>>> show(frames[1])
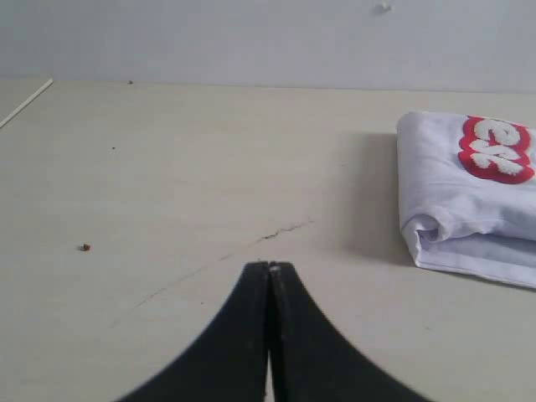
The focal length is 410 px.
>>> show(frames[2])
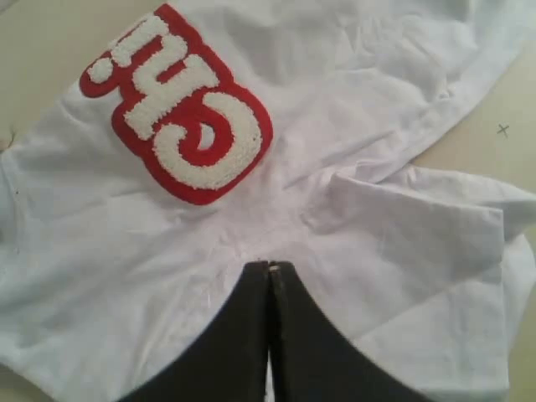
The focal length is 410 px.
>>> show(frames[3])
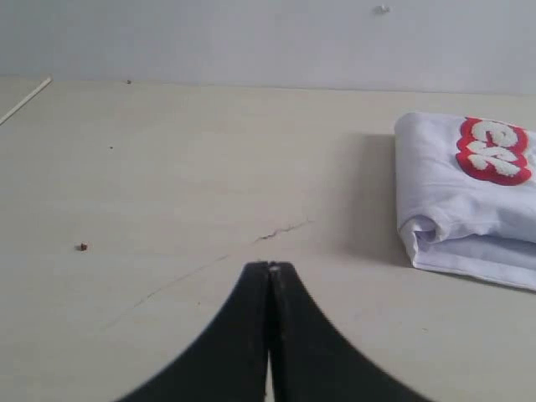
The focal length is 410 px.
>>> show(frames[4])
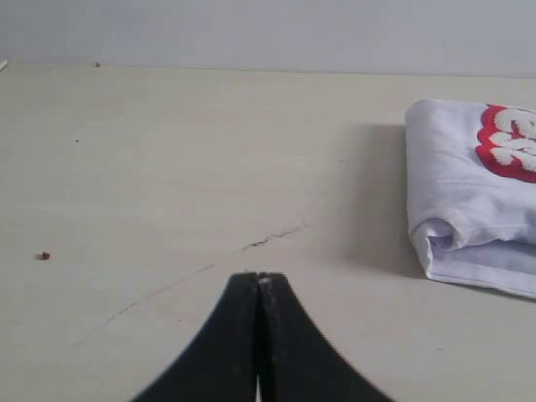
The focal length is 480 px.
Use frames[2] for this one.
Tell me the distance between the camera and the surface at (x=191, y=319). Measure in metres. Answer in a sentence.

From the look of it, the surface at (x=191, y=319) is 0.263 m from the camera.

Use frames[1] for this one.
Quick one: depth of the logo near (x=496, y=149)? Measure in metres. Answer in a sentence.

The range from the camera to the logo near (x=496, y=149) is 0.429 m.

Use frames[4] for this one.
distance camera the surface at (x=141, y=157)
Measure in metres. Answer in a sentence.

The camera is separated from the surface at (x=141, y=157) by 0.482 m.

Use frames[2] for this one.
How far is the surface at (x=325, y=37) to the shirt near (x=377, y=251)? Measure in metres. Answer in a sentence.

A straight line from the surface at (x=325, y=37) to the shirt near (x=377, y=251) would be 0.150 m long.

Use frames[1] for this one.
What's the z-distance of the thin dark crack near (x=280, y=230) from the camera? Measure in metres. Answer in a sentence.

Relative to the camera, the thin dark crack near (x=280, y=230) sits at a depth of 0.394 m.

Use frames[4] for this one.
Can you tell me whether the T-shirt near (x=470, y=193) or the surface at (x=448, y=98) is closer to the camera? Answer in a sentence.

Of the T-shirt near (x=470, y=193) and the surface at (x=448, y=98), the lower depth value goes to the T-shirt near (x=470, y=193).

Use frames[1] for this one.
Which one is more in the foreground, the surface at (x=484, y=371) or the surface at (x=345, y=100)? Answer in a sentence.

Weighing the surface at (x=484, y=371) against the surface at (x=345, y=100) for camera distance, the nearer is the surface at (x=484, y=371).

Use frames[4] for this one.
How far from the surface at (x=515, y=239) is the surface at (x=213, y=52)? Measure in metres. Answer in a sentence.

A string stretched from the surface at (x=213, y=52) to the surface at (x=515, y=239) would measure 0.449 m.

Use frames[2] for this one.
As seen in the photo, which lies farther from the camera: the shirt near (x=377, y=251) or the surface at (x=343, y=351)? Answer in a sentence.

Comparing the shirt near (x=377, y=251) with the surface at (x=343, y=351), the object at greater depth is the shirt near (x=377, y=251).

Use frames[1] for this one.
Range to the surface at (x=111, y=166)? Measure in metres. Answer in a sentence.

The camera is separated from the surface at (x=111, y=166) by 0.477 m.

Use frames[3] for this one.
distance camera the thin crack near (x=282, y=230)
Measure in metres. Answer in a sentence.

Looking through the camera, the thin crack near (x=282, y=230) is about 0.394 m away.

